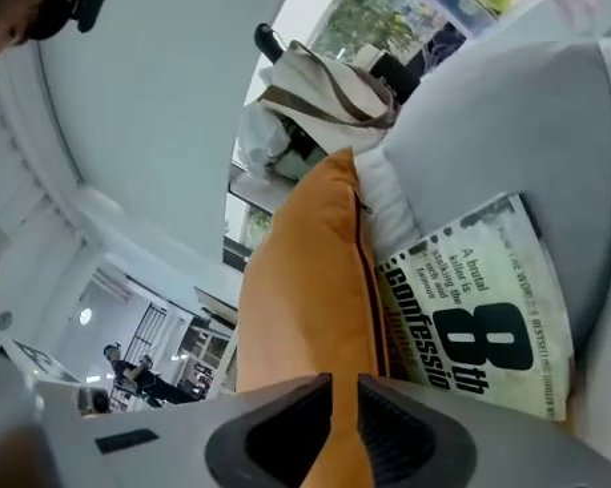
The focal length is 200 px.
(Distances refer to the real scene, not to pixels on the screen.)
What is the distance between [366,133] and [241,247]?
158.0 centimetres

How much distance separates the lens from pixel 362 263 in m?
0.196

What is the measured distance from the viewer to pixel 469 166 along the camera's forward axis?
13.8cm

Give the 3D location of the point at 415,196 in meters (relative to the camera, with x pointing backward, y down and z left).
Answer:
(-0.223, -0.063, -0.132)

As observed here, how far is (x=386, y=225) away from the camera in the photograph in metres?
0.257

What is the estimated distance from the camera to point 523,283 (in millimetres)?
78

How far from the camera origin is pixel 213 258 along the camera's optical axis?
164.3cm

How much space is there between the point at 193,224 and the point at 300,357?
53.75 inches

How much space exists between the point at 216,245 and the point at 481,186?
152.5 centimetres

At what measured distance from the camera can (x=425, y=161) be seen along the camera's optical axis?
0.646 ft

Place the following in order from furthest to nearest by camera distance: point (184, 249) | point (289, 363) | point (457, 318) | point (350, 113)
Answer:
1. point (184, 249)
2. point (350, 113)
3. point (289, 363)
4. point (457, 318)

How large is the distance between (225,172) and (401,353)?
0.911 m

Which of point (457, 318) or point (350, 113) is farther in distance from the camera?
point (350, 113)

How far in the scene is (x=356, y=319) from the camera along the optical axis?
168 mm

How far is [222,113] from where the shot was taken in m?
0.647

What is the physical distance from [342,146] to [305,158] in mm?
89

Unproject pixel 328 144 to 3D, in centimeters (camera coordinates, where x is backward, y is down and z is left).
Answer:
(-40.4, -20.8, -4.2)

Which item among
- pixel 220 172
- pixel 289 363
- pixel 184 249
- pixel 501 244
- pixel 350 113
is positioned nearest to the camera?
pixel 501 244

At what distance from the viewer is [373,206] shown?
0.883 feet

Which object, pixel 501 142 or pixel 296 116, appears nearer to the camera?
pixel 501 142

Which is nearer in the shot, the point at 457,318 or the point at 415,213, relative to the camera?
the point at 457,318

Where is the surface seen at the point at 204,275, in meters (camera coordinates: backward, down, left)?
(-1.643, 0.248, 0.861)

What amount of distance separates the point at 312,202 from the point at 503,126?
0.700ft
